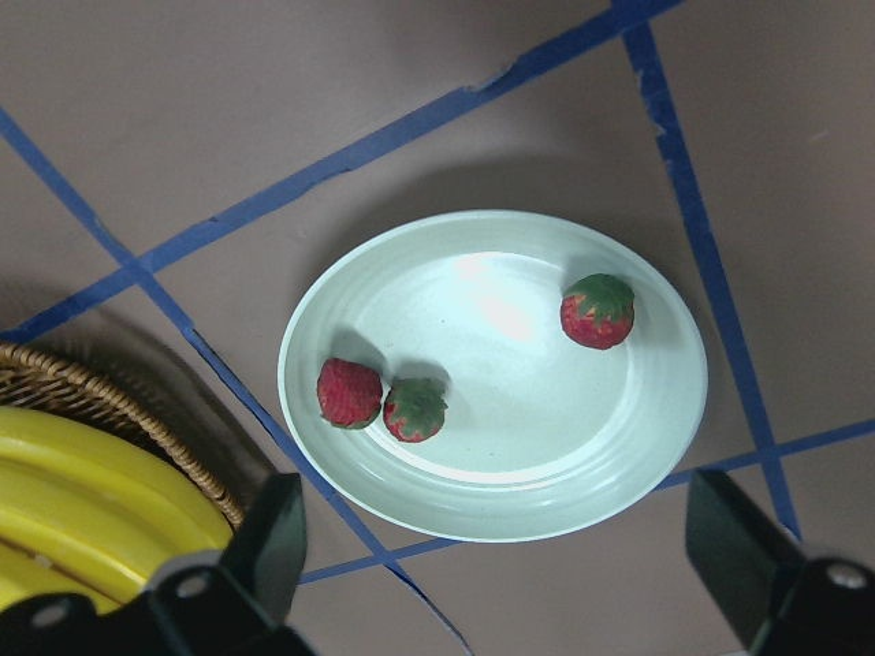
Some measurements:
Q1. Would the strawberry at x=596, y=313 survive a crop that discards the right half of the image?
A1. no

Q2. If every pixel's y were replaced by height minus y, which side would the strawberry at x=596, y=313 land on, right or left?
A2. right

